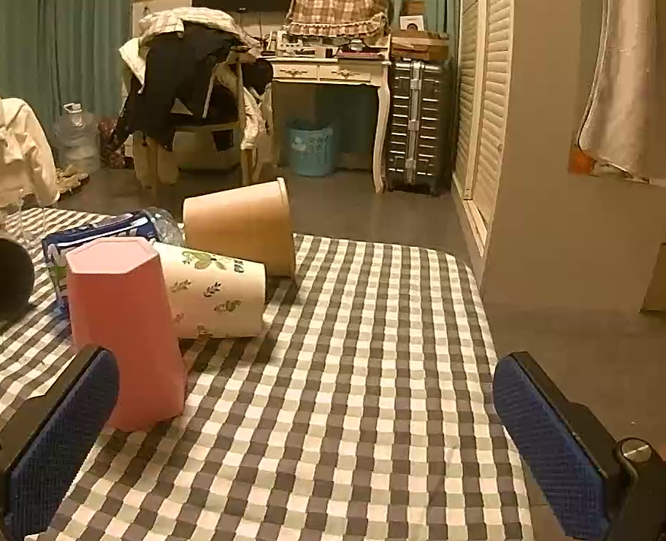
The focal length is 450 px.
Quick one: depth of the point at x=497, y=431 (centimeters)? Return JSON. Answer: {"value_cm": 23.9}
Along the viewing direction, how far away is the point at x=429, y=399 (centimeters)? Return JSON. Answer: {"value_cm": 26.4}
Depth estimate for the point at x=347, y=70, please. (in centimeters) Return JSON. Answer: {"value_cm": 216.5}
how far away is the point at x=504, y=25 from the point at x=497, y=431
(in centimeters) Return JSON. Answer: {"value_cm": 156.3}
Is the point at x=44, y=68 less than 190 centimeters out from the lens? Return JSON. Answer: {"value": false}
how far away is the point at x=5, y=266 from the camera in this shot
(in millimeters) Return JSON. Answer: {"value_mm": 311}
